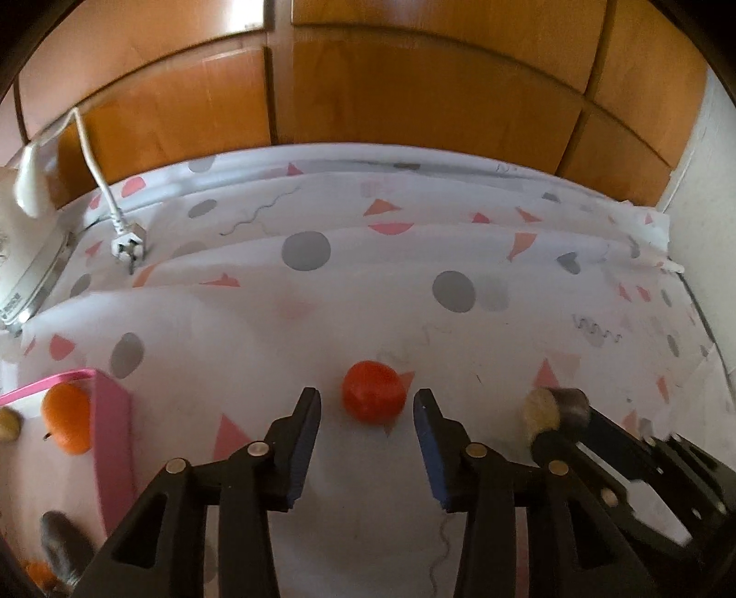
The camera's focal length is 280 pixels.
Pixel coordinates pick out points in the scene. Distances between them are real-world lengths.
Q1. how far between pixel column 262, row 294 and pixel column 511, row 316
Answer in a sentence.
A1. The distance of pixel column 262, row 294 from pixel column 511, row 316 is about 16.2 cm.

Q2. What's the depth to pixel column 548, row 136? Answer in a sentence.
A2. Relative to the camera, pixel column 548, row 136 sits at a depth of 25.6 cm.

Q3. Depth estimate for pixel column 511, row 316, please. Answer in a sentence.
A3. The estimated depth of pixel column 511, row 316 from the camera is 17.6 cm.

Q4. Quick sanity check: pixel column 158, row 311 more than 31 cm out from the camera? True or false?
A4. false

